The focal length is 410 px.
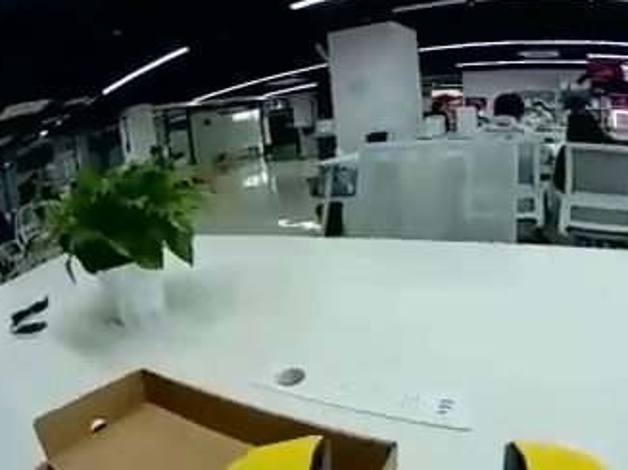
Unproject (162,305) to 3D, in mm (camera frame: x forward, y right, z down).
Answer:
(851, -344, 149)

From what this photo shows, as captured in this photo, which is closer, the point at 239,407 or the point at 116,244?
the point at 239,407

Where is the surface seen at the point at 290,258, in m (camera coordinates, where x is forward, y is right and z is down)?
(1.041, -0.059, 0.058)

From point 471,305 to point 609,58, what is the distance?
3061 millimetres

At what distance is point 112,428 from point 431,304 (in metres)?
0.53

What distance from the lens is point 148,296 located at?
808mm

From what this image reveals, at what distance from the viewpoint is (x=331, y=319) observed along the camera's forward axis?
2.235 ft

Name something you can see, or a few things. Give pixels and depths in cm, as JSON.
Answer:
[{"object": "flat white strip", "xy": [371, 399], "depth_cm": 45.5}, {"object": "white table", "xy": [563, 350], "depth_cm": 45.7}]

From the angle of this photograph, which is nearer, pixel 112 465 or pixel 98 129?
pixel 112 465

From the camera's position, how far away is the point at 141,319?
80.3 cm

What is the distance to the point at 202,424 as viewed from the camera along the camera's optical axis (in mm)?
364

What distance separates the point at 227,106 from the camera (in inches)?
209.91

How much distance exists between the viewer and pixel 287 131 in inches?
209.09

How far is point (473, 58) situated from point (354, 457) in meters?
5.58

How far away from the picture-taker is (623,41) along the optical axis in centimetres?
376.6

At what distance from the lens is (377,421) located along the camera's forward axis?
41.7cm

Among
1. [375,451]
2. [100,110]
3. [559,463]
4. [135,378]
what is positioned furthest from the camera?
[100,110]

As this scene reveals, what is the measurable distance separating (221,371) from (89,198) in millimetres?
423
